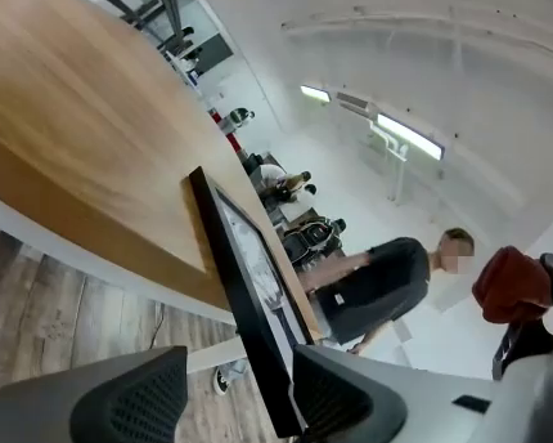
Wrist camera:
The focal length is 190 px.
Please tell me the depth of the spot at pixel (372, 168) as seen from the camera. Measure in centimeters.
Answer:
456 cm
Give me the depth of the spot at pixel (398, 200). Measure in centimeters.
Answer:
365 cm
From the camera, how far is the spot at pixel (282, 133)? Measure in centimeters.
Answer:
666 cm
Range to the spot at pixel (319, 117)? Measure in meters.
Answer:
6.01 m
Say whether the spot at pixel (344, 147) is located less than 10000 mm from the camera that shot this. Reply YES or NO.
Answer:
YES
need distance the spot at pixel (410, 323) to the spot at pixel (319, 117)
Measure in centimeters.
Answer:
594 cm
